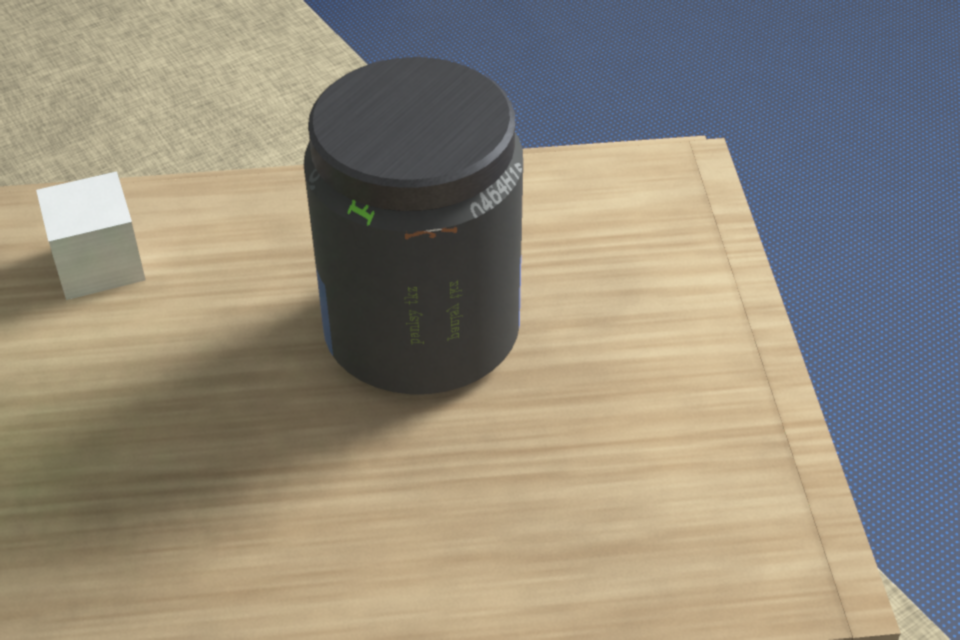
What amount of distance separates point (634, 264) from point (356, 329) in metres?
0.144

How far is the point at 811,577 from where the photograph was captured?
0.525 meters

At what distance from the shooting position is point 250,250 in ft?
2.126

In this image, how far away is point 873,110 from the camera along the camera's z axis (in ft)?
8.331

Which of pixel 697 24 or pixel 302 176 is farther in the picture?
pixel 697 24

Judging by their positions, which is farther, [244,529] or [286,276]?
[286,276]

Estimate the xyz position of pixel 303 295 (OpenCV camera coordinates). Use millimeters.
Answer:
(-77, -11, 628)

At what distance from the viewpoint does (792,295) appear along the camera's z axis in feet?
7.280

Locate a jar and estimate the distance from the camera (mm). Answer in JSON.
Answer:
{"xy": [416, 223], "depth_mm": 516}

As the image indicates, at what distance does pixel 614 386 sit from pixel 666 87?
2067 mm

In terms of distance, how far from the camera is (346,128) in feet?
1.722

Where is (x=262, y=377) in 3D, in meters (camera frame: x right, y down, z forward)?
(-0.090, 0.024, 0.595)

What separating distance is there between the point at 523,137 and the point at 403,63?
1954mm

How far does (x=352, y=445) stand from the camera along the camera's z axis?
569mm

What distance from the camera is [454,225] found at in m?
0.518

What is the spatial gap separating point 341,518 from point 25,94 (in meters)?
0.811

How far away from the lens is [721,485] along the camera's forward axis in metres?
0.555

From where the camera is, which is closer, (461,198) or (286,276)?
(461,198)
